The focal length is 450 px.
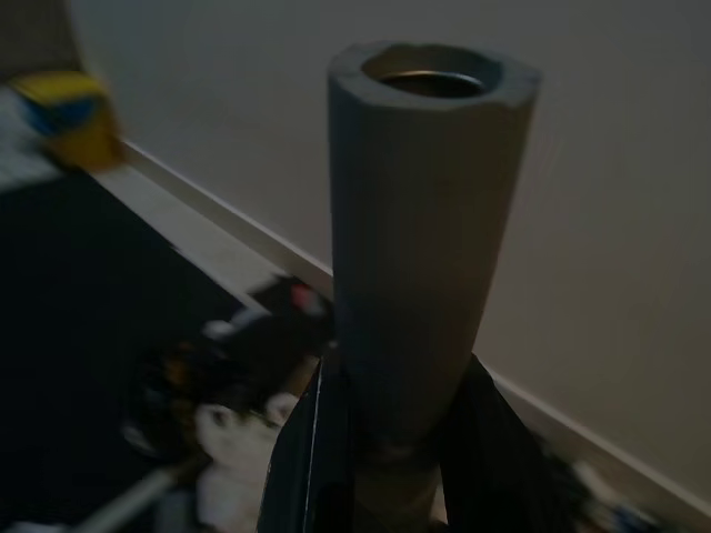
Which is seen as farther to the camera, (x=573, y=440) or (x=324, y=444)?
(x=573, y=440)

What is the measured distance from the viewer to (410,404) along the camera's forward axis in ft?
0.237

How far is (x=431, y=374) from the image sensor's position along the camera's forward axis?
6.9 cm

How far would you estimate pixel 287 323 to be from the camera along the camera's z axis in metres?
0.890

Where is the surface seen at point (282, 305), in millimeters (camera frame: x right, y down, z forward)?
(-152, 104, 1023)

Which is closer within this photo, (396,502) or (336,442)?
(336,442)

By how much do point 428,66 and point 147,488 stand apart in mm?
806

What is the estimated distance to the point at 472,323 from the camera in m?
0.067

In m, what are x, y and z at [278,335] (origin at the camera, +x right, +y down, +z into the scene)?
(-0.136, 0.145, 0.862)

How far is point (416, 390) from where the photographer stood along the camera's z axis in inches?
2.77

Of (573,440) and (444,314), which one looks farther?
(573,440)

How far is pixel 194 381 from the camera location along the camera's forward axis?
77.1 cm

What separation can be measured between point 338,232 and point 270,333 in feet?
2.692

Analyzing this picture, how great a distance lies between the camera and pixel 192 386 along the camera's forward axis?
0.768 metres

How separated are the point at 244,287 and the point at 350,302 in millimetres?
1039

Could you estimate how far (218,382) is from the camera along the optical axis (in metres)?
0.793

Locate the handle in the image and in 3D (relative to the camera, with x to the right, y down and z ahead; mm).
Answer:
(417,223), at (9, -5, 60)
